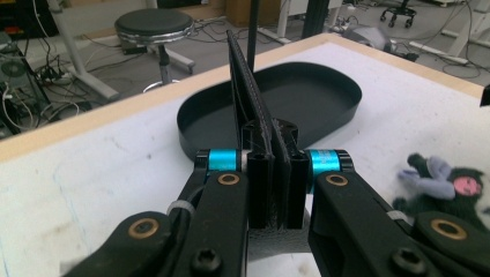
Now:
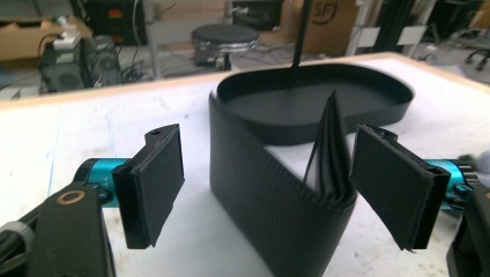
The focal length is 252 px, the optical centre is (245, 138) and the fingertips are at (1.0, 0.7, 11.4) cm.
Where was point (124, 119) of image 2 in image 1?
[77, 176]
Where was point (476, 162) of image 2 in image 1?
[426, 162]
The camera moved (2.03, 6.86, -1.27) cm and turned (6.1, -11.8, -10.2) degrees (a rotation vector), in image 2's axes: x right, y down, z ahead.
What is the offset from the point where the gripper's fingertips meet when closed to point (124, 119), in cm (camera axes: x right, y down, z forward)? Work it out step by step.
Same point in image 1: (77, 176)
Lens distortion: small
Corrected for the turn = (77, 176) rotated by (-6.1, 11.8, 10.2) degrees = (136, 175)
Disparity in y = 175 - 119 = 56 px
Pixels from centre = 175 - 138 = 37 px
Depth = (focal length · move down - pixels from centre · move ahead) / disparity = (252 · 6.86 - 37 · (-1.27)) / 56 = (1728.72 - (-46.99)) / 56 = 1775.71 / 56 = 31.7 cm
Right of the camera = (x - centre x) · depth / focal length = (124 - 245) · 31.7 / 252 = -15.2 cm
Down from the camera = (y - centre y) · depth / focal length = (119 - 138) · 31.7 / 252 = -2.4 cm
From the fingertips = (right, down, depth) - fingertips = (-15.2, -2.4, 31.7) - (1.0, 0.7, 11.4) = (-16.2, -3.1, 20.3) cm
Between the fingers? no
